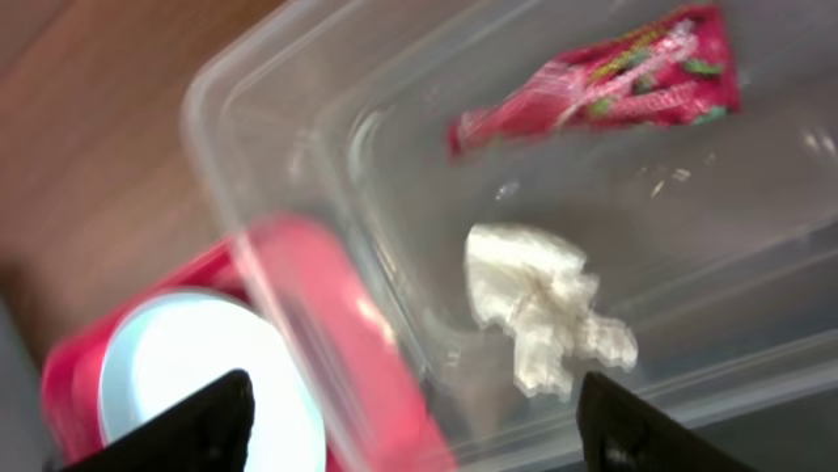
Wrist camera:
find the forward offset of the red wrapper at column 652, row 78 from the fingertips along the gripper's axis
Around 14.5 cm.
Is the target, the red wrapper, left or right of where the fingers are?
Right.
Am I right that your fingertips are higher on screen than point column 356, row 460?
Yes.
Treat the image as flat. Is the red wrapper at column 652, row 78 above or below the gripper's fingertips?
Above.
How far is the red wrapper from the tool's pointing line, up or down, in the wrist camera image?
5.5 cm up.
